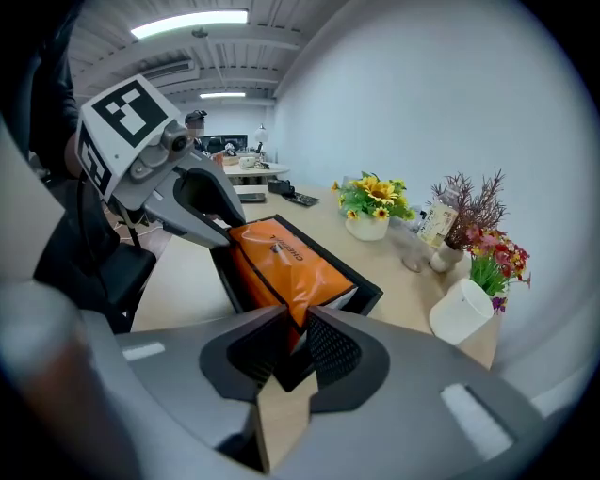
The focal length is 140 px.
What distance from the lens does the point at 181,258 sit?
0.252 meters

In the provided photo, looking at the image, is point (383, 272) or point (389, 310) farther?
point (383, 272)

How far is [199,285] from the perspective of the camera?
21.1 centimetres

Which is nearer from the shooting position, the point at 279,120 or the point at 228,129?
the point at 279,120

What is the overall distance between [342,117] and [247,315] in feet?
5.178

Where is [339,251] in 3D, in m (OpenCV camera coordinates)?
(0.096, 0.029, 0.336)

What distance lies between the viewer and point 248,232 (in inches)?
6.39

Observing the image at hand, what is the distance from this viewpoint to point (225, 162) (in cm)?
124.4

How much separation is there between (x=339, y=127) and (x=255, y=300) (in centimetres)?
154.4

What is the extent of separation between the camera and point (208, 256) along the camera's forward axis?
271mm

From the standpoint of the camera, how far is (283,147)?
2663mm

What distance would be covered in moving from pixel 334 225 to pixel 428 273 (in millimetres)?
300

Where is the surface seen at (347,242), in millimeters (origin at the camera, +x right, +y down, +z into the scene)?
(127, 7, 372)

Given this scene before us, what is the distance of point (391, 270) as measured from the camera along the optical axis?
29.5cm

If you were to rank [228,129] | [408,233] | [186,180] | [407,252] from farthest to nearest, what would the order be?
[228,129], [408,233], [407,252], [186,180]

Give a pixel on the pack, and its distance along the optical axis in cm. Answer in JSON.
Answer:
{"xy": [287, 266], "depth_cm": 13.1}

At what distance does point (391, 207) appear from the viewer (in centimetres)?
29.7

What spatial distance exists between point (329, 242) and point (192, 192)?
1.010 ft
